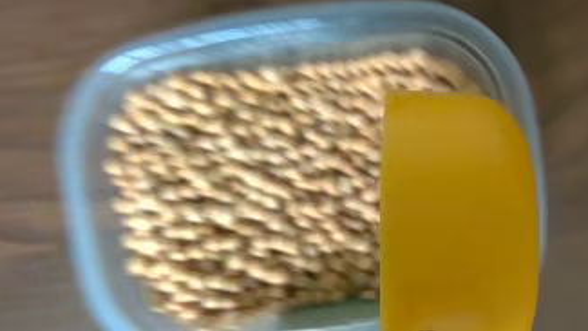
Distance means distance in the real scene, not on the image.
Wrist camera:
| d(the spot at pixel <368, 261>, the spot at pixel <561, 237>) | 9 cm. |
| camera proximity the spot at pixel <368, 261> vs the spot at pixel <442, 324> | The spot at pixel <442, 324>. |
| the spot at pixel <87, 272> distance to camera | 21 cm. |
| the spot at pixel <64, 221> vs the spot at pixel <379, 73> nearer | The spot at pixel <379, 73>. |
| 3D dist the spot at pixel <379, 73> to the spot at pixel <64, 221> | 17 cm. |
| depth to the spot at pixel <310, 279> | 23 cm. |
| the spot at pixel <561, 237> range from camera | 25 cm. |
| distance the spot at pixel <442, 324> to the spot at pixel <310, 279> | 12 cm. |
